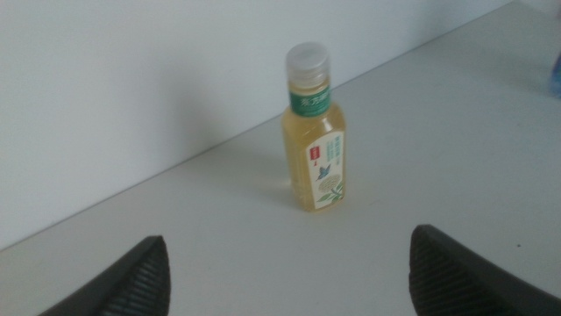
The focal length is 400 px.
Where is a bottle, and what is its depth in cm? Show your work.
Location: (312, 117)
Edges: (282, 130), (345, 122)
Size in the image = √((345 - 282)² + (130 - 122)²) = 64 px
Physical size ≈ 6.5 cm
Distance from the camera = focal length · physical size / size in the image = 400 · 6.5 / 64 = 40.6 cm
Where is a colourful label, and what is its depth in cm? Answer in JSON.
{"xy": [324, 152], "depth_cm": 41.1}
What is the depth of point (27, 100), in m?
0.422
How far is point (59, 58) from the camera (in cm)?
40.8
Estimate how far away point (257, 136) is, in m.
0.604
